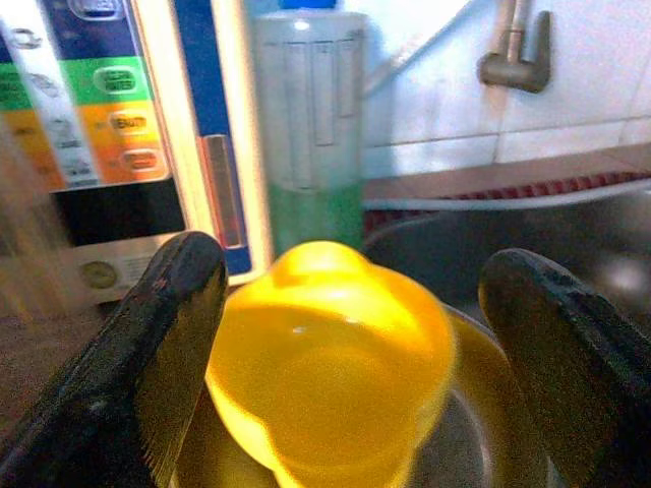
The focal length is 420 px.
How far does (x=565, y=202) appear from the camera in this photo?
435 mm

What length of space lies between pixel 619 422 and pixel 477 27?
441 mm

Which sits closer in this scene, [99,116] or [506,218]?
[99,116]

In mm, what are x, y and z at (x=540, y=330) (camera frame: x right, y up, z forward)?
(41, -17, 80)

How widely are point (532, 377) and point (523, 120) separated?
0.48 metres

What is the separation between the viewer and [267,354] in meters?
0.20

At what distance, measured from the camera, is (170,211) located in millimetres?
230

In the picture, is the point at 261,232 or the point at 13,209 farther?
the point at 261,232

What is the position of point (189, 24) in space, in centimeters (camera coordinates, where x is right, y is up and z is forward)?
(-6.3, 9.8, 18.4)

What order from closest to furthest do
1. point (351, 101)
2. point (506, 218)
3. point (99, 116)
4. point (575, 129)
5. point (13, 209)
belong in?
point (13, 209), point (99, 116), point (351, 101), point (506, 218), point (575, 129)

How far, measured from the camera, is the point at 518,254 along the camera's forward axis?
0.10 m

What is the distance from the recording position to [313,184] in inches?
9.46

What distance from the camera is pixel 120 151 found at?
8.09 inches

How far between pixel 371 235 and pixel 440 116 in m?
0.17

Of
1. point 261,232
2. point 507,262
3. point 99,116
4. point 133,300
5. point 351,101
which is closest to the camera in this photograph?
point 133,300

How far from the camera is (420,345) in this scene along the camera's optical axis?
19.3 cm

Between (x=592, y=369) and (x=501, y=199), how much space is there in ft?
1.29

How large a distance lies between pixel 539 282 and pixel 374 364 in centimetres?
13.2

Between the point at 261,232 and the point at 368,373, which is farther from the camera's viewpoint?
the point at 261,232

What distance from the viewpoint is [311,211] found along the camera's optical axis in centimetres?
25.2

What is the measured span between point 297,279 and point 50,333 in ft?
0.41

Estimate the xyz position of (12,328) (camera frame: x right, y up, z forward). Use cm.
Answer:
(-14.4, -3.9, 18.6)

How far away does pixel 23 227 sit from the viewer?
0.18 meters
